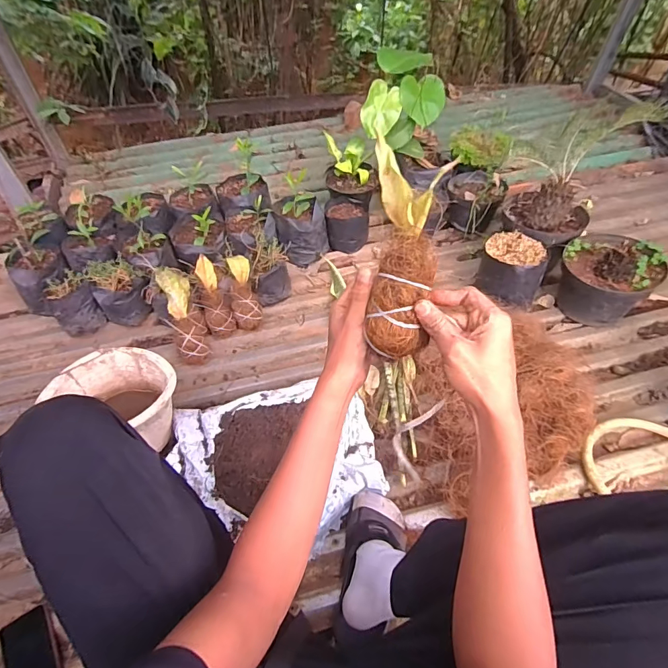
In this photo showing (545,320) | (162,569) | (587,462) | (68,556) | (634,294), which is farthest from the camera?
(545,320)

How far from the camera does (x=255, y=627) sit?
36.7cm

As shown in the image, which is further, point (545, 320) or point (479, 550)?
point (545, 320)

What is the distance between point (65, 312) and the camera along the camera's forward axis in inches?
41.18

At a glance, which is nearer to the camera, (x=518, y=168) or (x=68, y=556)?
(x=68, y=556)

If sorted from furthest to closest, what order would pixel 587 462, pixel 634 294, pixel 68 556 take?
pixel 634 294 > pixel 587 462 > pixel 68 556

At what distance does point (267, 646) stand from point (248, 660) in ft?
0.114

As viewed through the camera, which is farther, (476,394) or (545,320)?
(545,320)

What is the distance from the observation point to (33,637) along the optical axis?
63.0 centimetres

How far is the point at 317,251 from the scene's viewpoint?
4.098 feet

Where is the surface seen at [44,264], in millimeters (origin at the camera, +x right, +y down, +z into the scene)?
(-794, -188, 1131)

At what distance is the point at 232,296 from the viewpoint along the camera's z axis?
1.054 m

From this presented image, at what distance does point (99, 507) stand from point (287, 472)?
0.179 m

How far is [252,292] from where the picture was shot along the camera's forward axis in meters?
1.080

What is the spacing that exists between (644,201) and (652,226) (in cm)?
13.4

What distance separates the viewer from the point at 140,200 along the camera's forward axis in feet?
3.873

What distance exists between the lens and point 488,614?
1.148ft

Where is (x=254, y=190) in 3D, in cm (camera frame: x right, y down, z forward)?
(-23.8, -42.2, 126.0)

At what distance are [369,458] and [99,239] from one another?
3.112ft

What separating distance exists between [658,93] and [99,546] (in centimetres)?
211.3

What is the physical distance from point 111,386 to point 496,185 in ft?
3.874

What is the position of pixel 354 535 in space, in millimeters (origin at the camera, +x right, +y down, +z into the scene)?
(35, 350, 697)

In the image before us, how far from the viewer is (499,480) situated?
1.203 feet
